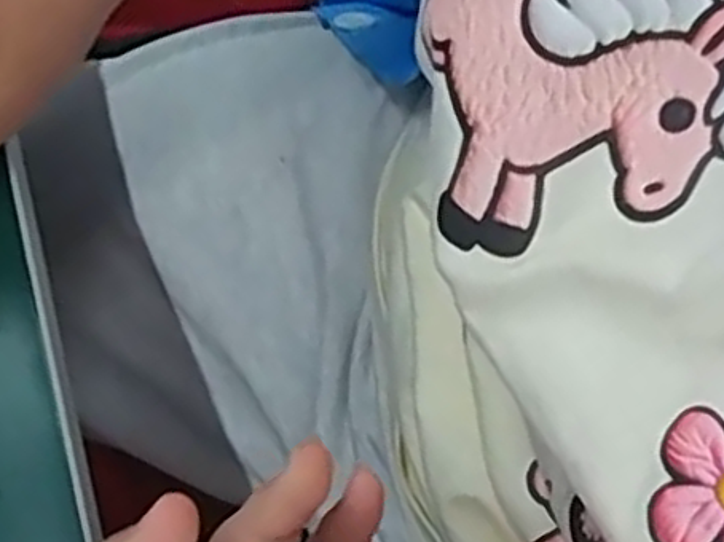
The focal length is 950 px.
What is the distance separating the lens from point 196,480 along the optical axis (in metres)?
0.471

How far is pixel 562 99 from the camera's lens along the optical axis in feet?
0.677

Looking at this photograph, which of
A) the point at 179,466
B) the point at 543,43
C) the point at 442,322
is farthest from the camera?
the point at 179,466

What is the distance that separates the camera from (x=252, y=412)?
1.439 feet

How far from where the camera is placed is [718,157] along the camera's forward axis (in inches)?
7.68

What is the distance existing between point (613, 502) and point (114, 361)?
12.53 inches

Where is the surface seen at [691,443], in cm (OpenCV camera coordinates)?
(6.2, 3.3, 18.1)

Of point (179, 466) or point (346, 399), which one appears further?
point (179, 466)

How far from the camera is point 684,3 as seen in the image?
202 millimetres

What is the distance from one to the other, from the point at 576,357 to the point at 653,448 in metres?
0.026

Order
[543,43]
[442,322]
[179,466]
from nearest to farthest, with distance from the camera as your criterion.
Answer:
1. [543,43]
2. [442,322]
3. [179,466]

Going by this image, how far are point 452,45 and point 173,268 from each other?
0.781ft

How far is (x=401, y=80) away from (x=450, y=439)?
18.6cm

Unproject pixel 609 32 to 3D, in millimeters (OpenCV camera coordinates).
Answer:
(49, -46, 204)

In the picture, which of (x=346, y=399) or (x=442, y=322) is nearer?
(x=442, y=322)

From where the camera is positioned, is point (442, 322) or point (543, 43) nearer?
point (543, 43)

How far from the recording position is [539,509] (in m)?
0.275

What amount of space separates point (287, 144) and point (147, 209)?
0.069 m

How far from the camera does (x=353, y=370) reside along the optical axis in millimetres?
397

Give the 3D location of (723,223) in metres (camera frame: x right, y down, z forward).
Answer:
(0.067, -0.008, 0.184)

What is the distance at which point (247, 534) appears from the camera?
8.18 inches

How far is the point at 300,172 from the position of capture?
0.417 m
